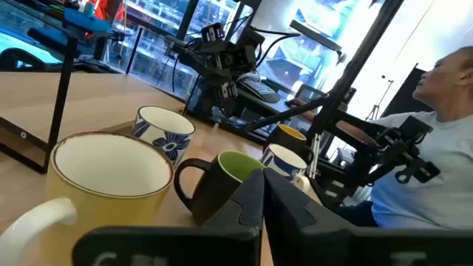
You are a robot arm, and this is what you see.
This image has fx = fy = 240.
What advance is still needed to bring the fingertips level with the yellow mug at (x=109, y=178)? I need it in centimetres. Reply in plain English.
The yellow mug at (x=109, y=178): 7.9cm.
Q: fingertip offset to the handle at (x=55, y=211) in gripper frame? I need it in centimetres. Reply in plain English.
Go 12.9cm left, 4.3cm down and 3.0cm forward.
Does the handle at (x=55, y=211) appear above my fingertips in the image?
No.
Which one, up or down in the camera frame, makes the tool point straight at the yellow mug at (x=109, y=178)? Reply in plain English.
Head down to aim at the yellow mug at (x=109, y=178).
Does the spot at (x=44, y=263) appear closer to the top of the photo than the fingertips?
No.
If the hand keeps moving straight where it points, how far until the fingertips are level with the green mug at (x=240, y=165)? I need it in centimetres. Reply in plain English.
23.0cm or so.
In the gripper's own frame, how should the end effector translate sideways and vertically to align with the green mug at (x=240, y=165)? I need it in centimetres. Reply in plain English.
To line the gripper up with the green mug at (x=240, y=165) in its own frame, it should move 0.8cm left and 11.2cm down.
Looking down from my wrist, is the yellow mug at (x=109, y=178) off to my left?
Yes
